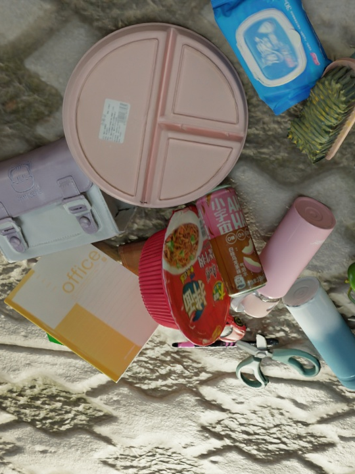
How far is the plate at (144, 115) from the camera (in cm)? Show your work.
Edge pixels: (62, 115), (248, 115)
Actual span ≈ 22.8 cm
Apparent span = 248 − 62 = 186 px
Focal length ≈ 600 px
Distance from the camera = focal length × actual span ÷ apparent span = 600 × 22.8 ÷ 186 = 73.5 cm
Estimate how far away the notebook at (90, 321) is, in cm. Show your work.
Edge pixels: (35, 263), (146, 342)
Actual span ≈ 20.1 cm
Apparent span = √((146 − 35)² + (342 − 263)²) = 136 px
Distance from the camera = focal length × actual span ÷ apparent span = 600 × 20.1 ÷ 136 = 88.7 cm
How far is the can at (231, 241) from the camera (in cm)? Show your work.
Edge pixels: (213, 189), (251, 292)
Actual span ≈ 14.9 cm
Apparent span = √((251 − 213)² + (292 − 189)²) = 110 px
Distance from the camera = focal length × actual span ÷ apparent span = 600 × 14.9 ÷ 110 = 81.3 cm
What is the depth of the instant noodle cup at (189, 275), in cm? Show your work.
Edge pixels: (172, 214), (217, 339)
Actual span ≈ 18.4 cm
Apparent span = √((217 − 172)² + (339 − 214)²) = 133 px
Distance from the camera = focal length × actual span ÷ apparent span = 600 × 18.4 ÷ 133 = 83.0 cm
